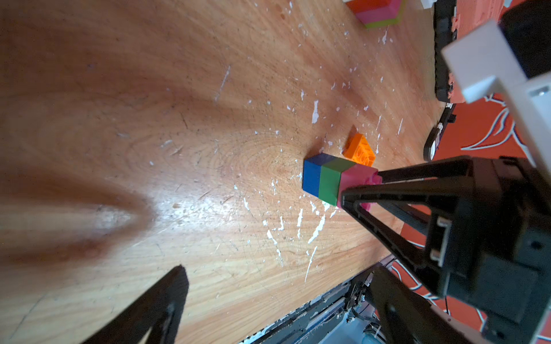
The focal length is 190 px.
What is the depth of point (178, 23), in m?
0.093
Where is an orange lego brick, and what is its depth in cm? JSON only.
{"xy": [358, 152], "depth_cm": 23.5}
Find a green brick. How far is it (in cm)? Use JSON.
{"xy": [331, 170], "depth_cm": 16.5}
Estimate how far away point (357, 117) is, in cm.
23.4
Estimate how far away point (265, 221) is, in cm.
17.3
